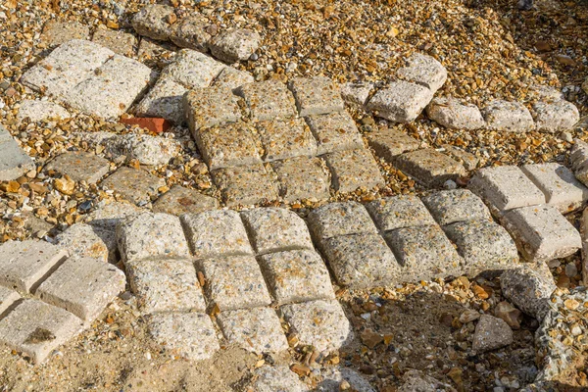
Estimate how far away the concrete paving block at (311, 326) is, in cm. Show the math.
Endpoints: (284, 320), (349, 320)
Physical size ≈ 30.5 cm
Apparent size = 349 - 284 = 65 px
Focal length ≈ 780 px
Distance from the camera = focal length × physical size / apparent size = 780 × 30.5 / 65 = 366.0 cm
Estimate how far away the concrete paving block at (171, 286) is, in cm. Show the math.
Endpoints: (129, 286), (200, 286)
Physical size ≈ 33.1 cm
Apparent size = 200 - 129 = 71 px
Distance from the camera = focal length × physical size / apparent size = 780 × 33.1 / 71 = 363.6 cm
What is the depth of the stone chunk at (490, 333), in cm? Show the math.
Endpoints: (473, 334), (513, 334)
Physical size ≈ 19.0 cm
Apparent size = 513 - 473 = 40 px
Distance from the camera = focal length × physical size / apparent size = 780 × 19.0 / 40 = 370.5 cm
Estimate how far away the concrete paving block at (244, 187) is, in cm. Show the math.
Endpoints: (217, 189), (273, 181)
Physical size ≈ 33.0 cm
Apparent size = √((273 - 217)² + (189 - 181)²) = 57 px
Distance from the camera = focal length × physical size / apparent size = 780 × 33.0 / 57 = 451.6 cm
